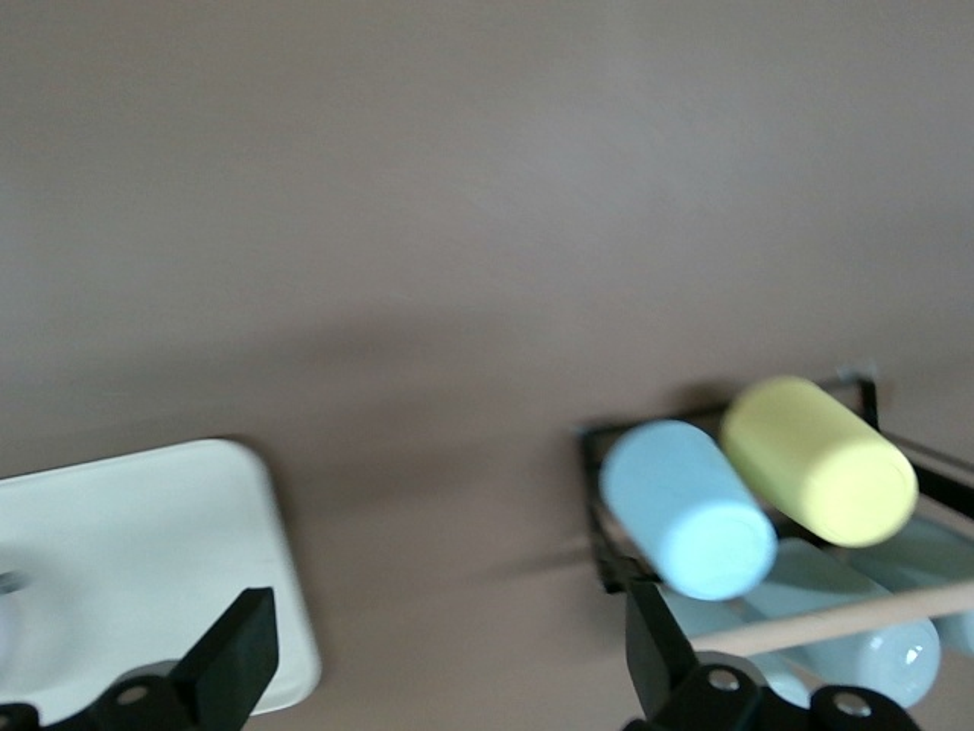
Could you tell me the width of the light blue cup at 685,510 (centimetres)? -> About 7 cm, judging by the image.
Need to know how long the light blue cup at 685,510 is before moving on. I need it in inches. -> I'd guess 4 in.
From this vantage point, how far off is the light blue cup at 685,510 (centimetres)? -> The depth is 29 cm.
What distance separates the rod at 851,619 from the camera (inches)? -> Close to 11 in.
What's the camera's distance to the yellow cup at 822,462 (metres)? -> Depth: 0.29 m.
